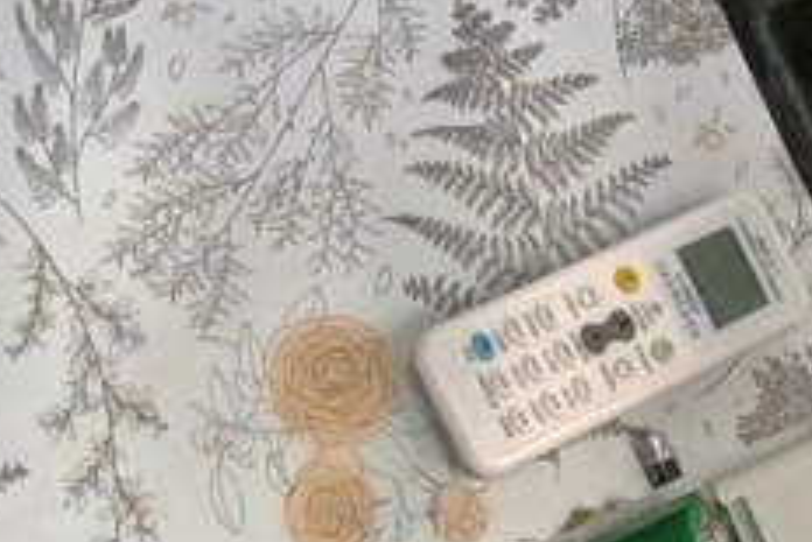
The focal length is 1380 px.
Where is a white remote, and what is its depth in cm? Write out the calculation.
Location: (551, 361)
Edges: (578, 263), (647, 400)
Apparent size = sqrt((647 - 578)^2 + (400 - 263)^2) = 153 px
Real size ≈ 4.8 cm
Distance = focal length * real size / apparent size = 1380 * 4.8 / 153 = 43.3 cm
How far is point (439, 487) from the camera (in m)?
0.43
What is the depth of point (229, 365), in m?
0.41
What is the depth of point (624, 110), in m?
0.47
